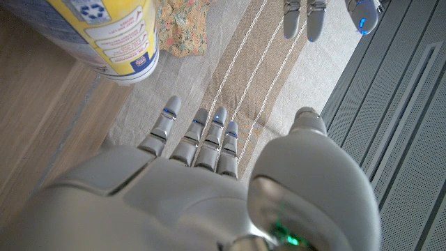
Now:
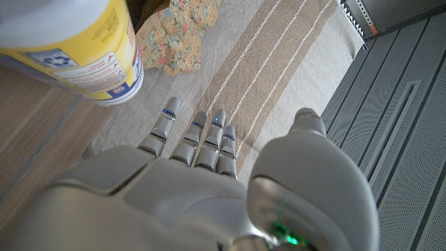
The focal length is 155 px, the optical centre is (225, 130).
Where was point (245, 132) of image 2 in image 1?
[257, 111]
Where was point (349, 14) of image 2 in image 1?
out of view
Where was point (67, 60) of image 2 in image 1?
[102, 11]
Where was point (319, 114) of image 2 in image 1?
[332, 87]
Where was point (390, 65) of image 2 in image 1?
[407, 29]
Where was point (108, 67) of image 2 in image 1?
[135, 28]
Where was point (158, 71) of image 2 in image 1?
[166, 54]
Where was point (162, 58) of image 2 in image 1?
[169, 38]
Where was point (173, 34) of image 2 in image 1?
[179, 10]
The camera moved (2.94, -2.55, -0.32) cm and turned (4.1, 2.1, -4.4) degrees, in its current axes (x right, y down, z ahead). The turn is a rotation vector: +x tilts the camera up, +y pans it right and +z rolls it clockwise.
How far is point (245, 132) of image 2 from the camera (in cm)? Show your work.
Match in image 1: (257, 111)
Lens distortion: small
Without the rotation = (257, 111) rotated by (-4.1, -2.1, 4.4) degrees = (252, 125)
Parallax in x = 252 − 245 = 7 px, too small to triangulate
Estimated depth ≈ 75.1 cm
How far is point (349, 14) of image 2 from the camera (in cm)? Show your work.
Match in image 1: out of view, so can't triangulate
Estimated depth ≈ 87.1 cm
